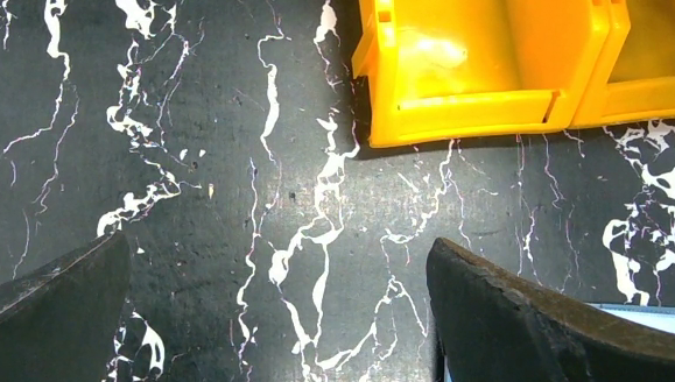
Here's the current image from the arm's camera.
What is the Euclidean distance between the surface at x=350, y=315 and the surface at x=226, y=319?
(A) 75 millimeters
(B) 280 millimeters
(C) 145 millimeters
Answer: A
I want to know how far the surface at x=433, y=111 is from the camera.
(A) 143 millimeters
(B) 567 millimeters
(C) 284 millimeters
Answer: C
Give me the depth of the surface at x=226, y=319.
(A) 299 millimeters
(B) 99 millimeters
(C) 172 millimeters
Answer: A
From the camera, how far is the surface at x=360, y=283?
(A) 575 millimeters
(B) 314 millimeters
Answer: B
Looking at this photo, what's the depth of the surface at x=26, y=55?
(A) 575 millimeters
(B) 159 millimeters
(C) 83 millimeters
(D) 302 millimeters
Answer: D
